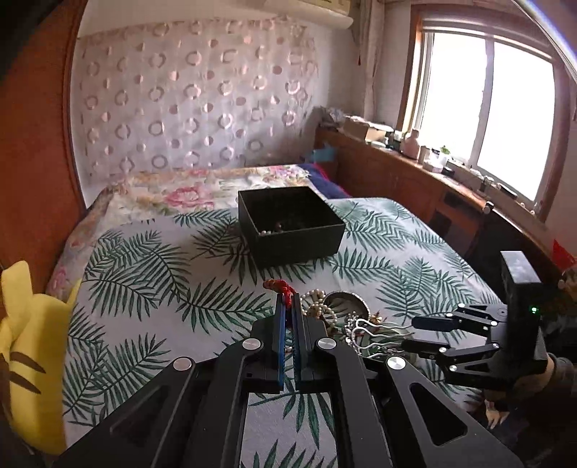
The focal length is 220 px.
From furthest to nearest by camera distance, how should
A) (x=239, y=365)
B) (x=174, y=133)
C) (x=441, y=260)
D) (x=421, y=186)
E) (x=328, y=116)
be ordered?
(x=328, y=116)
(x=174, y=133)
(x=421, y=186)
(x=441, y=260)
(x=239, y=365)

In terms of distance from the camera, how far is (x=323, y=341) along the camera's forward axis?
0.260 ft

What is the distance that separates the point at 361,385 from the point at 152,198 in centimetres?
120.4

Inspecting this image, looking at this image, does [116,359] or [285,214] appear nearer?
[116,359]

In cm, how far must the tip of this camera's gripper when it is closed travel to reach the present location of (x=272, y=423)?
12.0

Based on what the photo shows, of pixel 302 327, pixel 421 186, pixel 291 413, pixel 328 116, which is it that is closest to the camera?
pixel 302 327

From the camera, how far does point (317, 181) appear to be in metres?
1.354

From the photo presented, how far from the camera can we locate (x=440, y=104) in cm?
131.6

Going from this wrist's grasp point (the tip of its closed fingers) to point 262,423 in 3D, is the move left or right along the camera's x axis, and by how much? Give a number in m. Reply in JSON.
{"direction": "left", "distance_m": 0.022}

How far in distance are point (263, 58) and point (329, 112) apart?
86.6 centimetres

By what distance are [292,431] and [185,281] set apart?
211 millimetres

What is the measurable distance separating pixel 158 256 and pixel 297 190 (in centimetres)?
25.3

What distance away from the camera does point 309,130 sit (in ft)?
6.907

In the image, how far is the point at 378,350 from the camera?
20.8 centimetres

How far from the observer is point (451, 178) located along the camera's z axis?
4.123 ft

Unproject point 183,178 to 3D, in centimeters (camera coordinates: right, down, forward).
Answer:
(-64.5, -40.8, 120.7)

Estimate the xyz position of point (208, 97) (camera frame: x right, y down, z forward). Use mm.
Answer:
(-698, -1291, 1536)

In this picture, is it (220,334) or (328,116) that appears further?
(328,116)

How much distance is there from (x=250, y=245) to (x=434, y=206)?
1334mm

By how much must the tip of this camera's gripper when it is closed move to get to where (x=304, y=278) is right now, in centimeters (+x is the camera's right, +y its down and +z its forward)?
(2.2, 1.0, 15.8)

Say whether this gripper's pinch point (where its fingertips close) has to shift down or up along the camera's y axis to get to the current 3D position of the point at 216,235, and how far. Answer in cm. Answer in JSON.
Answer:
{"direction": "up", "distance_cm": 4.9}

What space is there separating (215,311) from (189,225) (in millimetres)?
183

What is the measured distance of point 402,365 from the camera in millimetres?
62

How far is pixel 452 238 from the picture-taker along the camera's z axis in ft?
4.512

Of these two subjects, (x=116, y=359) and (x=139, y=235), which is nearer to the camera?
(x=116, y=359)

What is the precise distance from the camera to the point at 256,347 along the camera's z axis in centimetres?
7.6

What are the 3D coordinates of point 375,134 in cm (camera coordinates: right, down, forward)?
(73.5, -93.3, 160.0)
